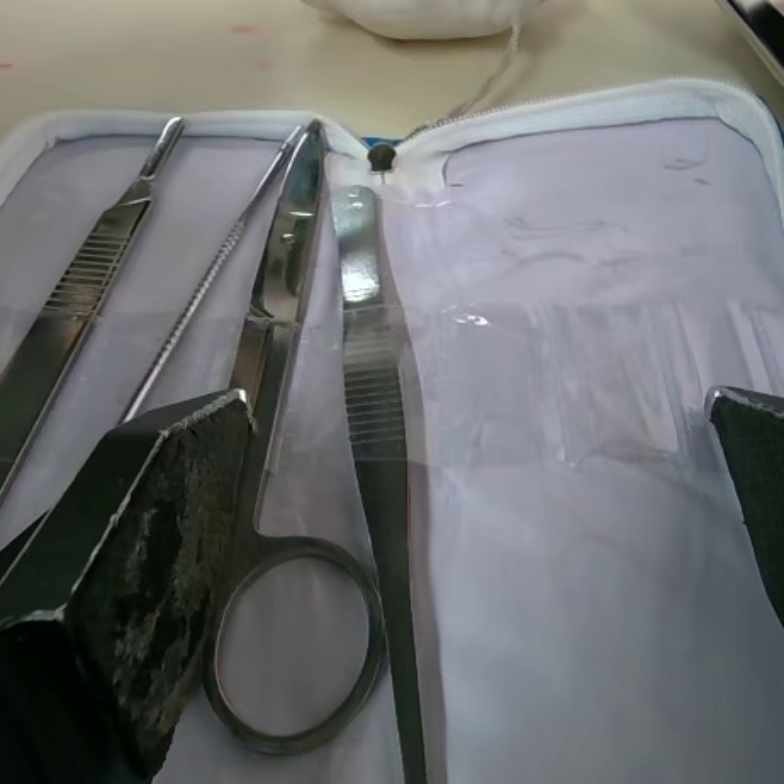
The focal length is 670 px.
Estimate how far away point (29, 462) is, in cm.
10.4
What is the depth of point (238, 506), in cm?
9.6
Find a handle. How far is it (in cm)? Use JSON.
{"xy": [277, 550], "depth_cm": 9.4}
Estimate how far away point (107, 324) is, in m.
0.123
